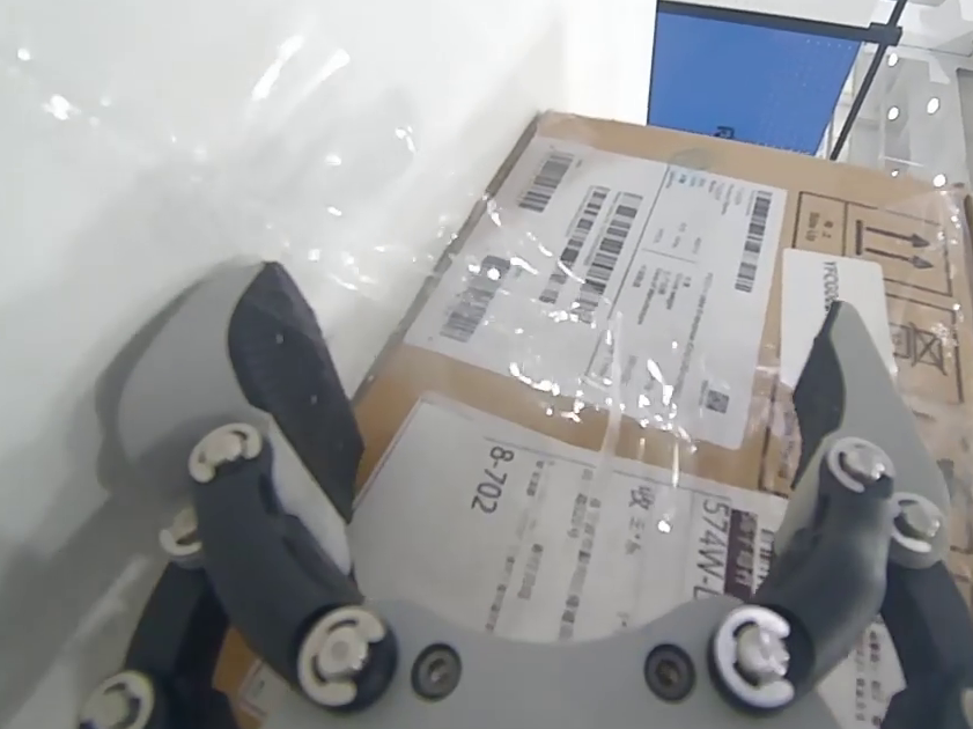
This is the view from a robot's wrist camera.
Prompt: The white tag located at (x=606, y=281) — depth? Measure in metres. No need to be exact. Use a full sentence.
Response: The white tag located at (x=606, y=281) is at a depth of 0.17 metres.

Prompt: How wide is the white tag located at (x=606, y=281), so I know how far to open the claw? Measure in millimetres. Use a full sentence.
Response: Edge to edge, the white tag located at (x=606, y=281) spans 95 millimetres.

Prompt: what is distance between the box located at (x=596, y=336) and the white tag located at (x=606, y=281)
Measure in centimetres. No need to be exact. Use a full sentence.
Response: Going straight from the box located at (x=596, y=336) to the white tag located at (x=606, y=281) covers 2 centimetres.

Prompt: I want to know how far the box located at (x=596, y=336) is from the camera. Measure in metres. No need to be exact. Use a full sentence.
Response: Along the camera's viewing axis, the box located at (x=596, y=336) is 0.16 metres out.

